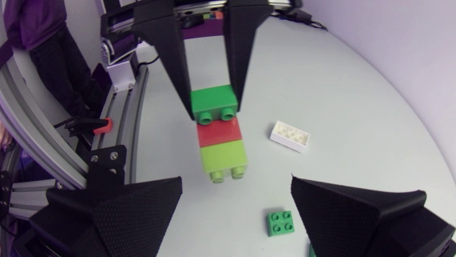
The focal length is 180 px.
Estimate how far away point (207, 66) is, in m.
0.47
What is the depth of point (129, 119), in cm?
28.0
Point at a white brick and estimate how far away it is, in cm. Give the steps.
Location: (292, 134)
Endpoints: (272, 129), (307, 144)
Size in the image = √((307 − 272)² + (144 − 129)²) = 38 px
True size ≈ 6.6 cm
Distance = focal length × true size / size in the image = 180 × 6.6 / 38 = 31.3 cm
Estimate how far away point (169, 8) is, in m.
0.09
